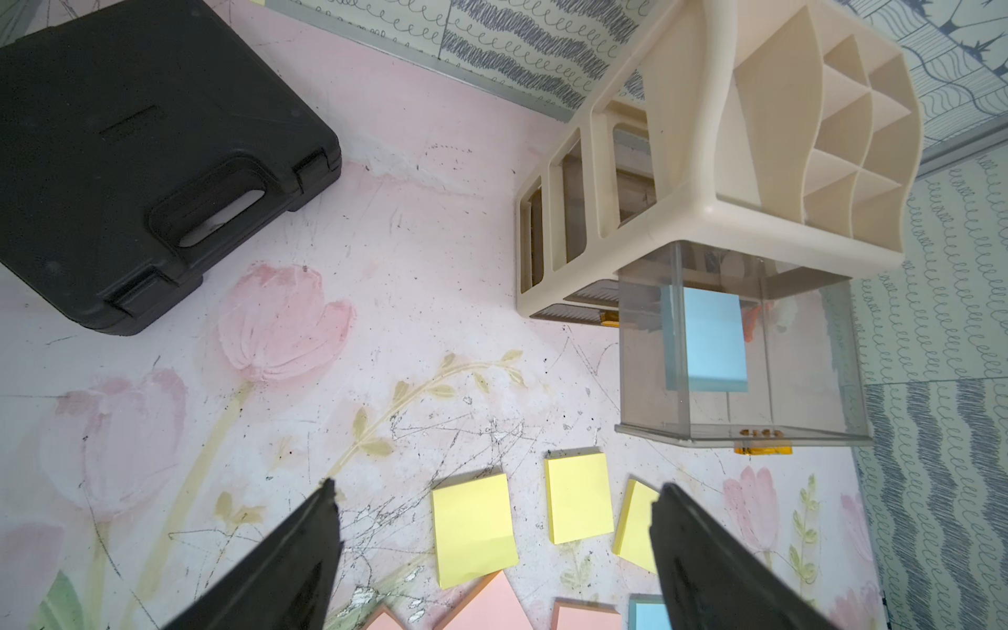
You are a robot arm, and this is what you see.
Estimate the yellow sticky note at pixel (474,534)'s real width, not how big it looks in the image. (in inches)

Around 3.0 inches across.

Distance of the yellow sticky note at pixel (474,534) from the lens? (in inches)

Somewhere near 13.3 inches.

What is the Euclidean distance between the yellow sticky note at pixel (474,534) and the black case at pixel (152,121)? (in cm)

About 42.3 centimetres apart.

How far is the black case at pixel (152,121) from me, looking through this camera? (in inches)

Looks like 10.7 inches.

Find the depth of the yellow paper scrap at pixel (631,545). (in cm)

Maybe 39.5 centimetres.

